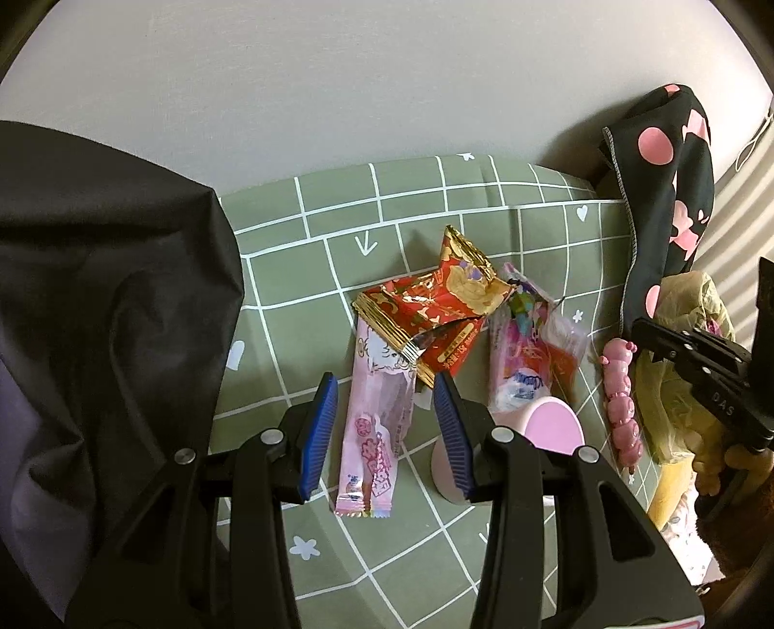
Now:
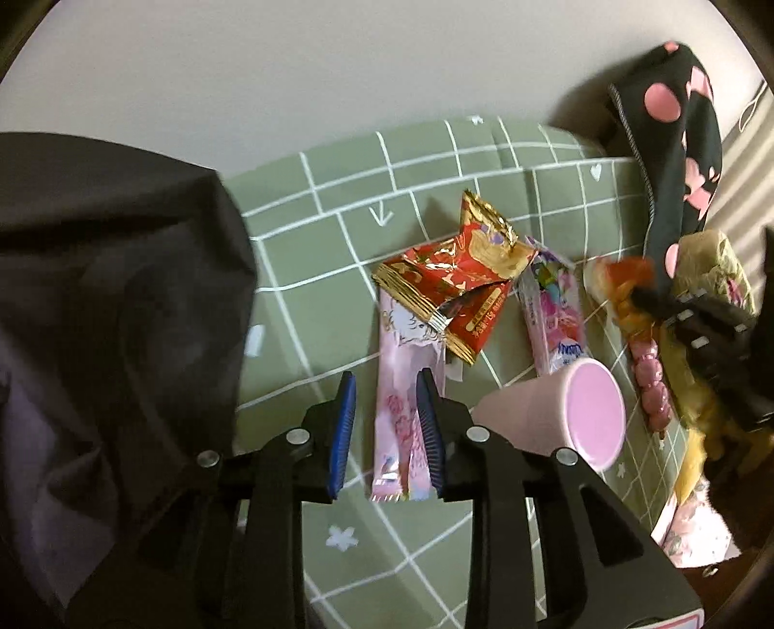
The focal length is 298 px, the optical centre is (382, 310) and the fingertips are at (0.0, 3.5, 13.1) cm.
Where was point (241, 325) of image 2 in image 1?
[223, 338]
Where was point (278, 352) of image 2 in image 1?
[257, 368]
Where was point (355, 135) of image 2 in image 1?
[349, 164]
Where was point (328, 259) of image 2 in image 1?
[311, 282]
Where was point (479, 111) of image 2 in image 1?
[471, 148]
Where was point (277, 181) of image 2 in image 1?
[269, 203]
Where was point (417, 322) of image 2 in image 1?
[390, 351]
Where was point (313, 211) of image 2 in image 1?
[301, 235]
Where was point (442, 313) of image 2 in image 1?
[416, 344]
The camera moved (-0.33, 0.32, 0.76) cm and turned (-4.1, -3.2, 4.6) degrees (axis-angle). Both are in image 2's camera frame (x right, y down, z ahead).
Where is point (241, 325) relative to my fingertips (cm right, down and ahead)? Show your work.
Match in image 1: (223, 338)
Lens distortion: too large to triangulate
Depth ~ 12.7 cm
Right of the camera ~ -6.6 cm
Down from the camera ~ 0.7 cm
Offset = (right, down, depth) - fingertips = (-6.6, 0.7, 12.7) - (0.0, 3.5, 13.1) = (-6.6, -2.8, -0.4) cm
Between the fingers? no
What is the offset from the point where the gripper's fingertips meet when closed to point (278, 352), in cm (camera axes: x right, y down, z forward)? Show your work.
Match in image 1: (257, 368)
Lens distortion: small
Without the rotation = (257, 368) rotated by (4.1, 3.2, -4.6) degrees = (282, 354)
Disparity in x = 282 - 278 = 4 px, too small to triangulate
Depth ~ 13.1 cm
Right of the camera ~ -4.8 cm
Down from the camera ~ 2.0 cm
Offset = (right, down, depth) - fingertips = (-4.8, 2.0, 13.1) - (0.0, 3.5, 13.1) = (-4.8, -1.5, 0.0) cm
Between the fingers? maybe
